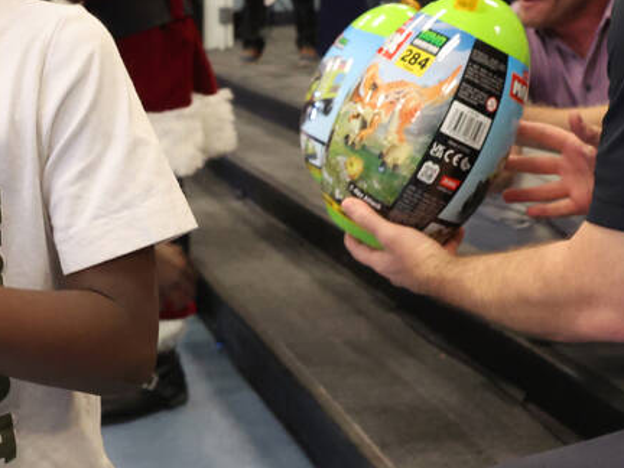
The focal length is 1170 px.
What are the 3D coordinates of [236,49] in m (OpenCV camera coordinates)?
(-0.50, -1.22, 7.69)

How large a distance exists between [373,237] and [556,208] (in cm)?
29

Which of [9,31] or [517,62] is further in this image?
[517,62]

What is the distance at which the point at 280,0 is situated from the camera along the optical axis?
10216 millimetres

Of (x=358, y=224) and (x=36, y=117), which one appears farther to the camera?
(x=358, y=224)

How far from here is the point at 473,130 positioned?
5.18 feet

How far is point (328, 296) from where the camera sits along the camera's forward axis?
3504mm

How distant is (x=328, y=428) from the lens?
104 inches

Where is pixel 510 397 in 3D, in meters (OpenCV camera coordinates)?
(0.42, 0.36, 2.73)

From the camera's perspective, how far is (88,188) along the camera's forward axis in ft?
2.86

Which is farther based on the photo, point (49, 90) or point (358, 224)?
point (358, 224)

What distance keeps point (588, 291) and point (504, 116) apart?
353 mm

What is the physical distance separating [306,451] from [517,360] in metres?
0.53

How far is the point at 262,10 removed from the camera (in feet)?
22.7

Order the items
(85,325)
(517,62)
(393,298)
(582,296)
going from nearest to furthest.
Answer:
1. (85,325)
2. (582,296)
3. (517,62)
4. (393,298)

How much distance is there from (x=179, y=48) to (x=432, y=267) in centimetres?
146

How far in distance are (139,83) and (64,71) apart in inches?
74.3

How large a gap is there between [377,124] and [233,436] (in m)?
1.51

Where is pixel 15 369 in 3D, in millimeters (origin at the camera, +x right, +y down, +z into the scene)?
(-205, 95, 799)

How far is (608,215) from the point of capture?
51.0 inches

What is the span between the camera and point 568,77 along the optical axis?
2537mm

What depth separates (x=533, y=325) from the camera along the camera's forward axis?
1418 millimetres

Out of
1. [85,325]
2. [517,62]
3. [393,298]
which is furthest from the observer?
[393,298]
